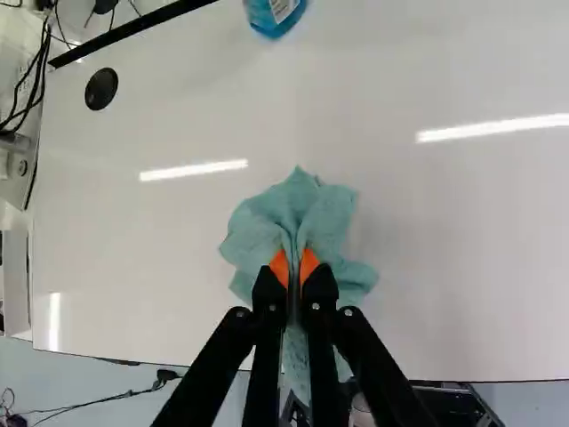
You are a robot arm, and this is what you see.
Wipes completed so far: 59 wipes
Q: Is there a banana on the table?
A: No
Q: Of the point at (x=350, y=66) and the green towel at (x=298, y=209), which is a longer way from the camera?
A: The point at (x=350, y=66).
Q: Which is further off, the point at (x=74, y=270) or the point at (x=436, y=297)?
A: The point at (x=74, y=270).
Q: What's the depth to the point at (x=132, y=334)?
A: Approx. 32 cm.
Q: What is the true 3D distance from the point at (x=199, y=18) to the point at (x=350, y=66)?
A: Approx. 27 cm.
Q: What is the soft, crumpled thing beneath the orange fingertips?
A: It is a cloth or towel.
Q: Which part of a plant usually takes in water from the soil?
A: The roots
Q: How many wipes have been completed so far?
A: 59 wipes have been completed so far.
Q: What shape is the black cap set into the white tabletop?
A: Round
